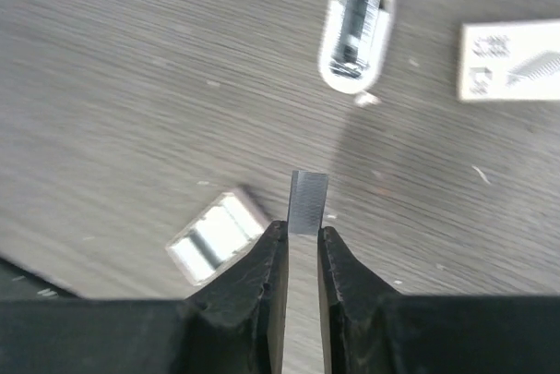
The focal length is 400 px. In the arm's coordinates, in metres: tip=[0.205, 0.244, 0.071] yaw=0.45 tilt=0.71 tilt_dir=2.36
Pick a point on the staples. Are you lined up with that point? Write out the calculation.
Staples: pixel (307, 201)
Where the gripper would land if lowered vertically: (338, 195)
Error right in the picture: about 0.003 m
Error up in the picture: about 0.014 m
Picture right, in the arm's axes = (cos(yaw), sin(yaw)) = (cos(0.45), sin(0.45)) = (0.900, 0.435)
Picture up, in the arm's axes = (-sin(yaw), cos(yaw)) = (-0.435, 0.900)
Move = error right * picture right + error up * picture up = 0.003 * (0.900, 0.435) + 0.014 * (-0.435, 0.900) = (-0.003, 0.014) m
New position = tip + move = (0.205, 0.244) + (-0.003, 0.014) = (0.202, 0.258) m
Length of the move = sqrt((-0.003)^2 + 0.014^2) = 0.014 m
Lined up (within 0.02 m)? 0.014 < 0.02, so yes
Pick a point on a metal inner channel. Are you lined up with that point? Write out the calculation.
Metal inner channel: pixel (356, 24)
Where the gripper would land if lowered vertically: (338, 195)
Error right in the picture: about 0.011 m
Error up in the picture: about 0.082 m
Picture right, in the arm's axes = (cos(yaw), sin(yaw)) = (cos(0.45), sin(0.45)) = (0.900, 0.435)
Picture up, in the arm's axes = (-sin(yaw), cos(yaw)) = (-0.435, 0.900)
Move = error right * picture right + error up * picture up = 0.011 * (0.900, 0.435) + 0.082 * (-0.435, 0.900) = (-0.026, 0.079) m
New position = tip + move = (0.205, 0.244) + (-0.026, 0.079) = (0.179, 0.323) m
Length of the move = sqrt((-0.026)^2 + 0.079^2) = 0.083 m
Lined up (within 0.02 m)? 0.083 >= 0.02, so no
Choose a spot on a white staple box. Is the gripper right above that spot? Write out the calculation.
White staple box: pixel (538, 59)
Where the gripper would land if lowered vertically: (338, 195)
Error right in the picture: about 0.084 m
Error up in the picture: about 0.065 m
Picture right, in the arm's axes = (cos(yaw), sin(yaw)) = (cos(0.45), sin(0.45)) = (0.900, 0.435)
Picture up, in the arm's axes = (-sin(yaw), cos(yaw)) = (-0.435, 0.900)
Move = error right * picture right + error up * picture up = 0.084 * (0.900, 0.435) + 0.065 * (-0.435, 0.900) = (0.047, 0.095) m
New position = tip + move = (0.205, 0.244) + (0.047, 0.095) = (0.252, 0.339) m
Length of the move = sqrt(0.047^2 + 0.095^2) = 0.106 m
Lined up (within 0.02 m)? 0.106 >= 0.02, so no
